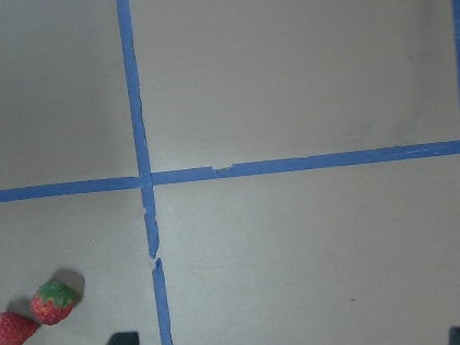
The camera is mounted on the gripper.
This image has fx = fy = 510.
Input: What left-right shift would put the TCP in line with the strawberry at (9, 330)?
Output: Roughly 20.8 centimeters left.
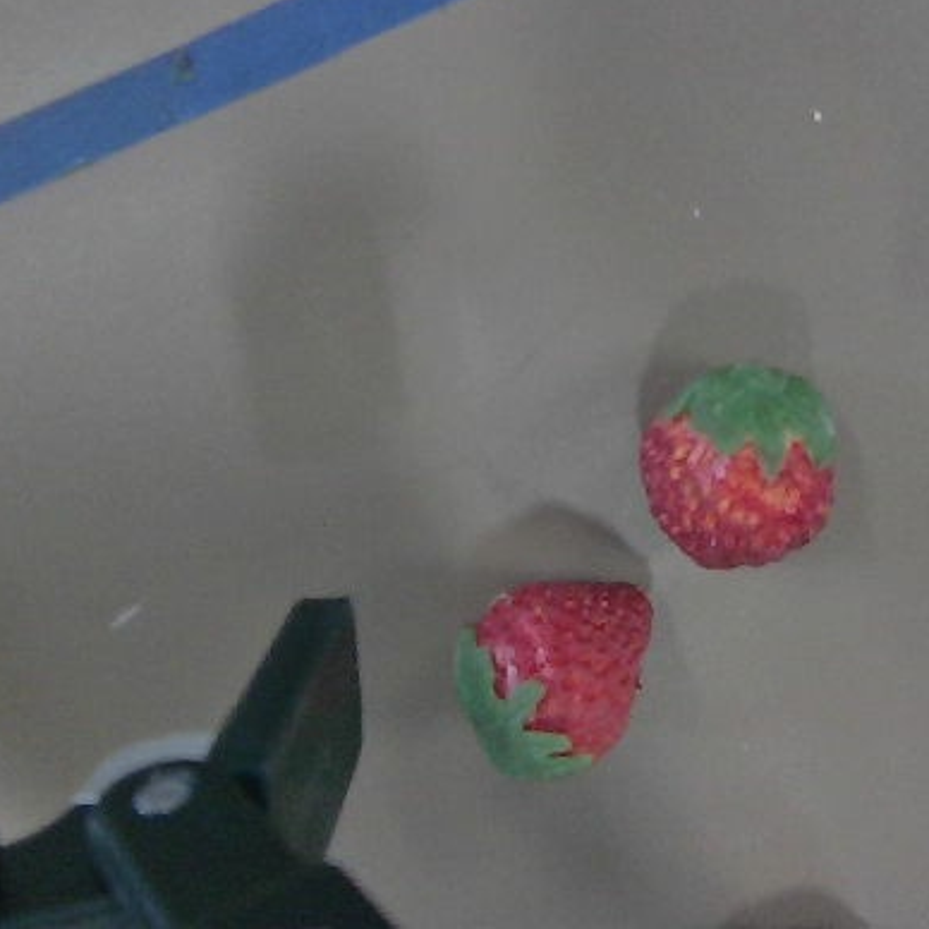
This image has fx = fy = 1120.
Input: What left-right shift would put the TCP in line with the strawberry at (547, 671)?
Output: Roughly 2.2 centimeters left.
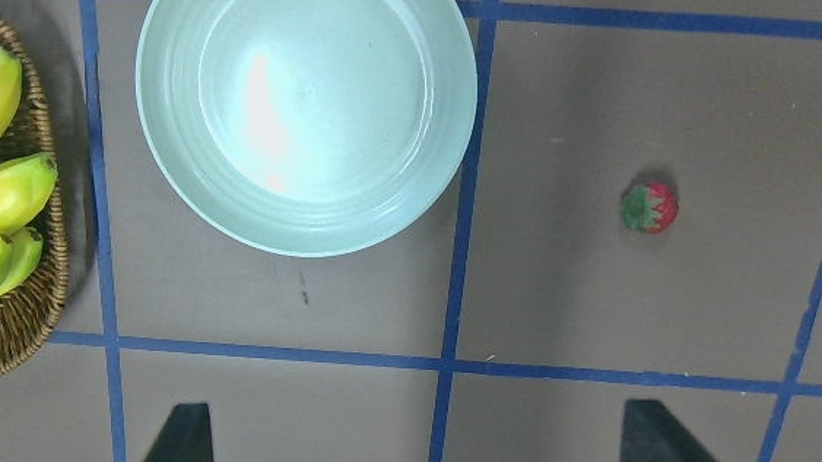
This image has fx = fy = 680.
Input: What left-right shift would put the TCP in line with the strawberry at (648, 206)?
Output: Roughly 15.0 centimeters right.
